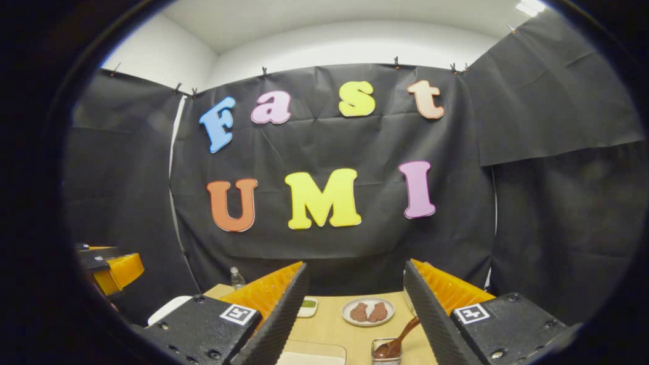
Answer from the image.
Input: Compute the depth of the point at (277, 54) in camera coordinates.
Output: 122.6 cm
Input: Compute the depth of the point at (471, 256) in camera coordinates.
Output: 78.3 cm
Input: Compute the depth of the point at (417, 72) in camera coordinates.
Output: 102.9 cm
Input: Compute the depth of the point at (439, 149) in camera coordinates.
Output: 91.6 cm
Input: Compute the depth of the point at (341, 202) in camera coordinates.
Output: 96.4 cm
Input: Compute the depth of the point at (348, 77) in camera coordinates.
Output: 105.9 cm
